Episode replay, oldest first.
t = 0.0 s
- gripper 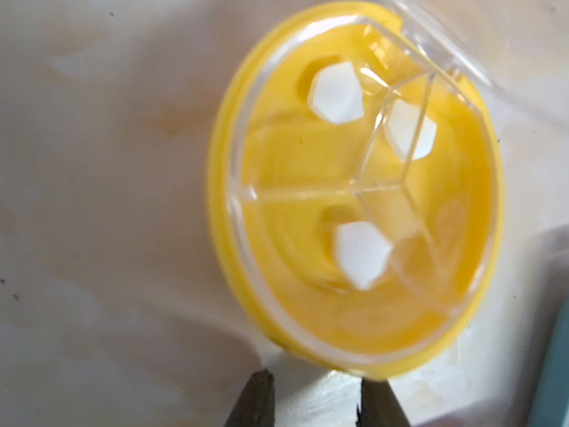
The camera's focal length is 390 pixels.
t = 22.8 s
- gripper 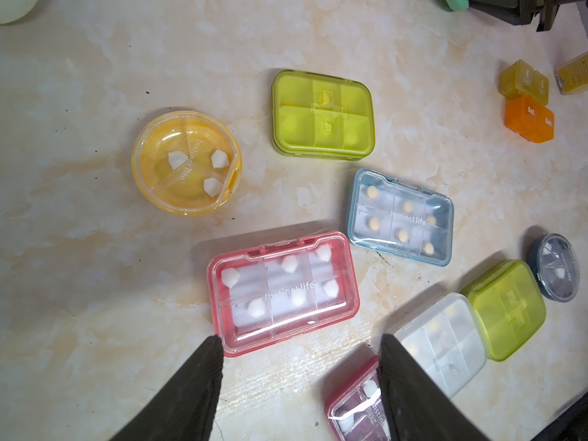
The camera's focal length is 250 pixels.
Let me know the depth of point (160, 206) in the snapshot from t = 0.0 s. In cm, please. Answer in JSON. {"result_cm": 8.8}
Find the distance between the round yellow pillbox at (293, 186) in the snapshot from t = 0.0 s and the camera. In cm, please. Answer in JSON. {"result_cm": 9.2}
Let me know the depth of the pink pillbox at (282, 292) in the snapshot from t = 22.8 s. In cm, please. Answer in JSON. {"result_cm": 18.8}
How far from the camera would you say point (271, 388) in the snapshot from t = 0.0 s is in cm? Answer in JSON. {"result_cm": 9.7}
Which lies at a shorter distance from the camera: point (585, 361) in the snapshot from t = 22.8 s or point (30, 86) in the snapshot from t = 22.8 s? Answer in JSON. {"result": "point (30, 86) in the snapshot from t = 22.8 s"}
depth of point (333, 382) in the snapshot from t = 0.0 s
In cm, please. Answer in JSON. {"result_cm": 10.8}
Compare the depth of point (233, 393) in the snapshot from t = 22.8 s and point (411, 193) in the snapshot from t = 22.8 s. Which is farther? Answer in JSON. {"result": "point (411, 193) in the snapshot from t = 22.8 s"}
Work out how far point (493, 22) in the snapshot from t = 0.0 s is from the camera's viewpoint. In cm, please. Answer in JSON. {"result_cm": 10.6}
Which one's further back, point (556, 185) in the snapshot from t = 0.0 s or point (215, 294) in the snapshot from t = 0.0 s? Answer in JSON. {"result": "point (556, 185) in the snapshot from t = 0.0 s"}
